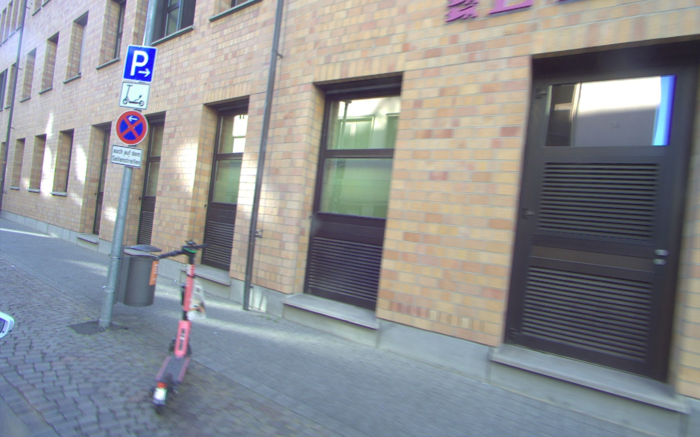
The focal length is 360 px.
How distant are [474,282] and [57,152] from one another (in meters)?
14.8

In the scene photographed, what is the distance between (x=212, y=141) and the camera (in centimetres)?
746

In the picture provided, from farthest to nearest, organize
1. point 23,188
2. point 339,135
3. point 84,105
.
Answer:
point 23,188 → point 84,105 → point 339,135

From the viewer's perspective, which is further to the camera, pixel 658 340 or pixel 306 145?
pixel 306 145

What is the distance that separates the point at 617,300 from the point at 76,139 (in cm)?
1430

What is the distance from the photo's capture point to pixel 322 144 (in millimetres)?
5737

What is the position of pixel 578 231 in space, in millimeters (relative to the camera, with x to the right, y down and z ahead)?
(2485, 37, 3939)

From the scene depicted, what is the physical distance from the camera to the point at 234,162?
7398 millimetres

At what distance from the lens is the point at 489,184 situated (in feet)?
13.5

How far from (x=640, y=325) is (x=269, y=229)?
4.87 metres

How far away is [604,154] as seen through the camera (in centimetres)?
385

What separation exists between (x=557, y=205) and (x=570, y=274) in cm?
75

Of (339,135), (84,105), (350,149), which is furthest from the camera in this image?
(84,105)

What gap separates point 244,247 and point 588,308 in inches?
195

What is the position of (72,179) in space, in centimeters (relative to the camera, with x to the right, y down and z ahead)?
(-892, -151, 1147)

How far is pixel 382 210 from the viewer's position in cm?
533

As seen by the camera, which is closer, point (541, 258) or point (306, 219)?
point (541, 258)

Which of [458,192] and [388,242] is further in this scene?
[388,242]

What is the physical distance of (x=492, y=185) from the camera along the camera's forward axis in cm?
408

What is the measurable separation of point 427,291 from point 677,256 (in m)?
2.46

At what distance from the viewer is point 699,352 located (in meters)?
3.13

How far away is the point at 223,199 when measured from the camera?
7.70m

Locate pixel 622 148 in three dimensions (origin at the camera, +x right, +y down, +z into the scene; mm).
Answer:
(2832, -804, 3761)
